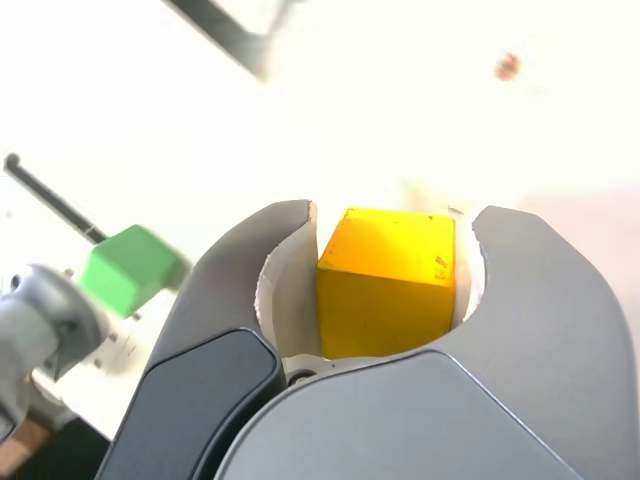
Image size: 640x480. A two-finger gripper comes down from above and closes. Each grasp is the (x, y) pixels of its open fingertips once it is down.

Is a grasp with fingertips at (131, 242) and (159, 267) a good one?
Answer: No

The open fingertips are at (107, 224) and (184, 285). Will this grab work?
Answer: Yes

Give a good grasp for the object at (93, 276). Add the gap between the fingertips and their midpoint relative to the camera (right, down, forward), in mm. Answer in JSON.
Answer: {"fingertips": [[106, 235], [177, 291]], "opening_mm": 64, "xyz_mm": [-123, 16, 273]}

